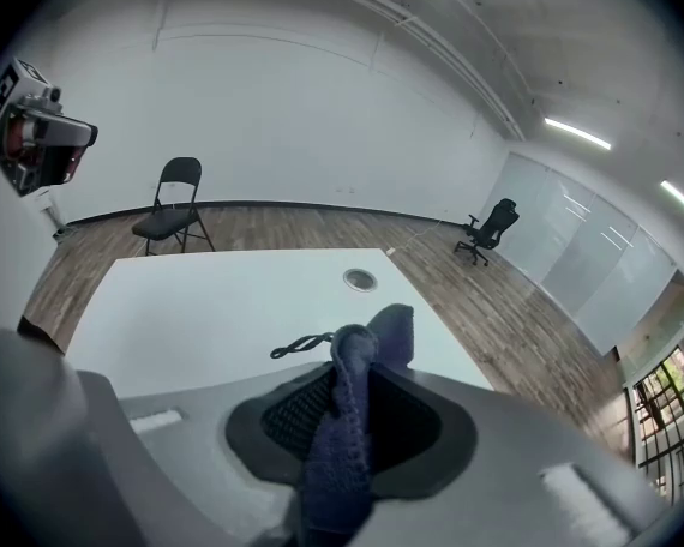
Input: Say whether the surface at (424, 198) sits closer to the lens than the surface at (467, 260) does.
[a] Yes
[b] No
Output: [b]
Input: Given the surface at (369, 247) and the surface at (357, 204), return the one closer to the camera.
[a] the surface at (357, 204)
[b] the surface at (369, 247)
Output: [b]
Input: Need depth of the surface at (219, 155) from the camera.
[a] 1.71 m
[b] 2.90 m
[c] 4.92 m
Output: [a]
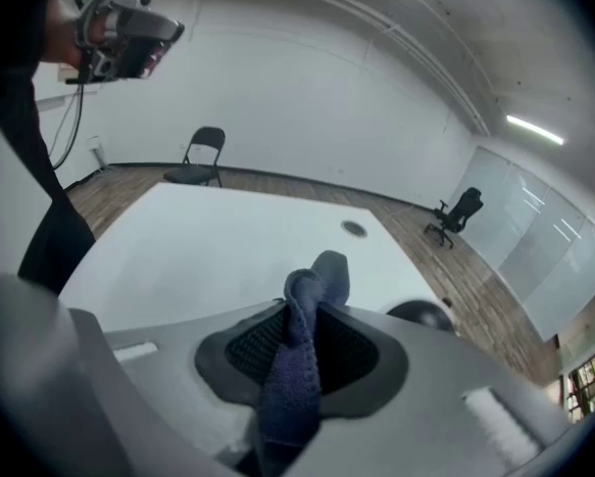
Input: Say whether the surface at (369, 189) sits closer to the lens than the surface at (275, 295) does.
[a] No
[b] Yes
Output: [a]
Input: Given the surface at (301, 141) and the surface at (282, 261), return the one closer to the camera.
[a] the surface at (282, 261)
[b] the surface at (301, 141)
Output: [a]
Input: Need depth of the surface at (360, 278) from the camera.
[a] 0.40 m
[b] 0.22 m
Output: [b]
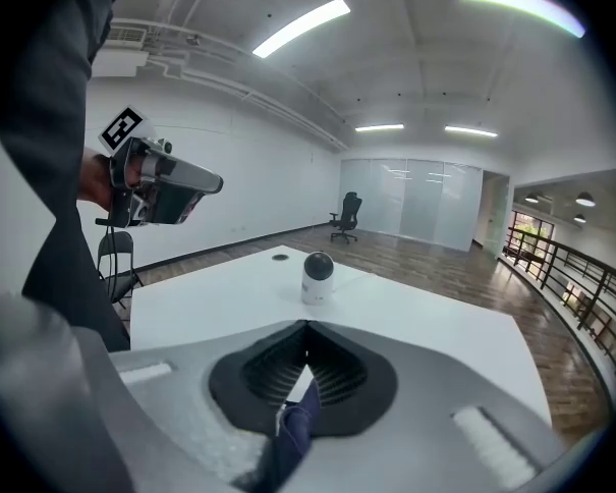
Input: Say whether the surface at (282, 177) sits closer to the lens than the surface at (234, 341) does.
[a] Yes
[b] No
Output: [b]
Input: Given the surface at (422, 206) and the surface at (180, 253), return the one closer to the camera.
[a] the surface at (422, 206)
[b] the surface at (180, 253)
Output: [b]
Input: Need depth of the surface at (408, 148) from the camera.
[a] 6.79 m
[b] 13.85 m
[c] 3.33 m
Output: [c]
